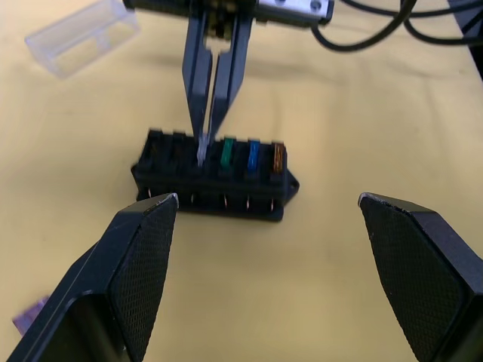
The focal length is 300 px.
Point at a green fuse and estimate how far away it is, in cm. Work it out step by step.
Pixel: (229, 141)
Edges: (224, 168), (229, 138)
Apparent span = sqrt((229 - 224)^2 + (168 - 138)^2) = 30 px
Actual span: about 1.9 cm
Distance from the camera = focal length * actual span / apparent span = 300 * 1.9 / 30 = 19.0 cm
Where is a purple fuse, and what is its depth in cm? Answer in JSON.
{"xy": [23, 320], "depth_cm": 15.4}
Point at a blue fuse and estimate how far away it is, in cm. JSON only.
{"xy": [253, 143], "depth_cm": 18.0}
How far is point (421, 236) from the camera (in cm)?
6.9
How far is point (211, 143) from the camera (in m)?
0.18
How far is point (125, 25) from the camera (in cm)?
30.3
